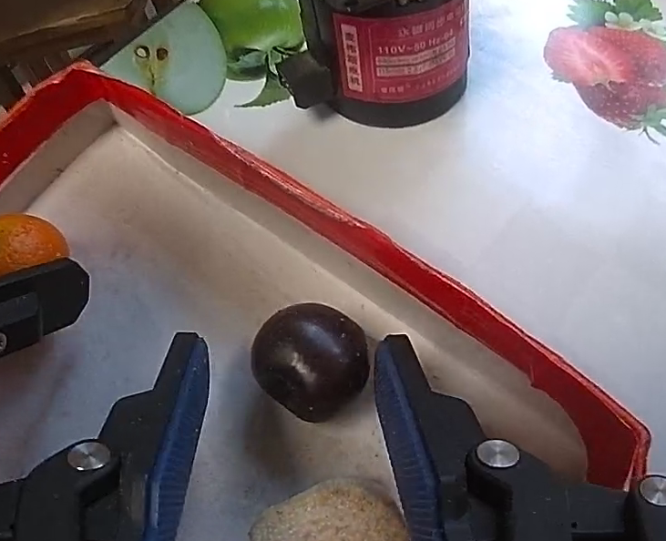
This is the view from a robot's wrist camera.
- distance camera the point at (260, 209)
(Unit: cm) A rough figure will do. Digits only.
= 16
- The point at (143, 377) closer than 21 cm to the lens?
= yes
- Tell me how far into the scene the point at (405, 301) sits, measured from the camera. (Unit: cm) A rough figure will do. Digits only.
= 14
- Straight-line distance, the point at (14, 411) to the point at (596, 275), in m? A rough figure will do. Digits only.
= 0.18
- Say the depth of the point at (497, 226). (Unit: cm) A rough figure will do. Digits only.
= 17
